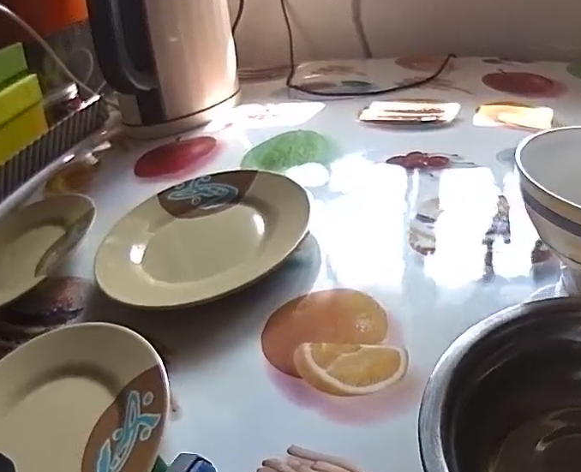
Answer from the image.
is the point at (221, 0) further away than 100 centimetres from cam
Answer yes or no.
No

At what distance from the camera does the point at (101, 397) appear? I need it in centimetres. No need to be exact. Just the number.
25

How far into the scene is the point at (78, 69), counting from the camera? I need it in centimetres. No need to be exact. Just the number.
70

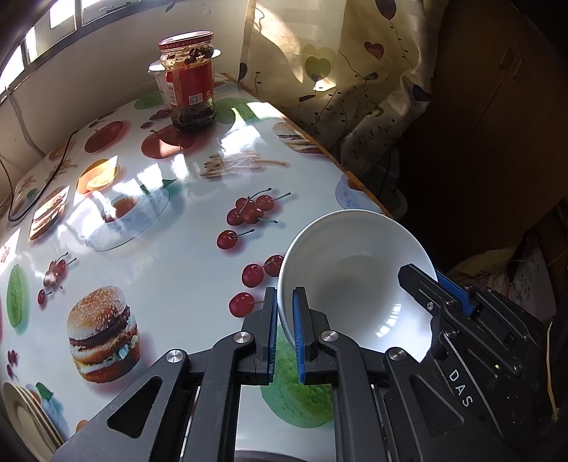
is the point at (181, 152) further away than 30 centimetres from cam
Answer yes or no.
No

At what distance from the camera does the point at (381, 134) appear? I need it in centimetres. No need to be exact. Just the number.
38

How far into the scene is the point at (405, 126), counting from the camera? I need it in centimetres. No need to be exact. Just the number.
37

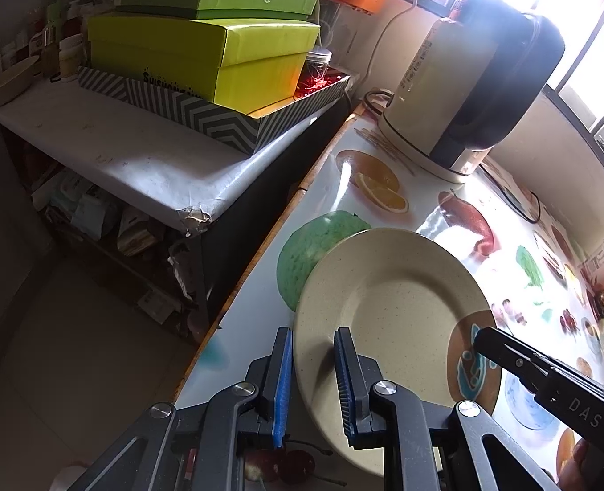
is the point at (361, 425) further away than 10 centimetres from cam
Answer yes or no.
No

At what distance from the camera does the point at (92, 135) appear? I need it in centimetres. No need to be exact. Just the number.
19

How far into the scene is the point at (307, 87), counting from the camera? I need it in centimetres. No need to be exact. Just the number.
31

